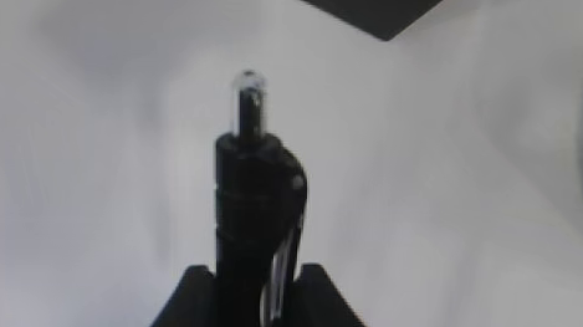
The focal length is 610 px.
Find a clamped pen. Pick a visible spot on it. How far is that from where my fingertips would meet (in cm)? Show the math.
Where the fingertips would meet: at (249, 282), depth: about 12.1 cm
Clamped pen: at (260, 204), depth: about 10.3 cm
Forward = object depth - fingertip depth = 10.3 - 12.1 = -1.8 cm
Right of the fingertips: about 0.2 cm
Down from the fingertips: about -1.7 cm
Total distance = sqrt(forward^2 + right^2 + down^2) = sqrt((-1.8)^2 + 0.2^2 + (-1.7)^2) = 2.5 cm
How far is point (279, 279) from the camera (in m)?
0.109
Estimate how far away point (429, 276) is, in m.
0.344
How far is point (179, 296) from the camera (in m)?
0.102
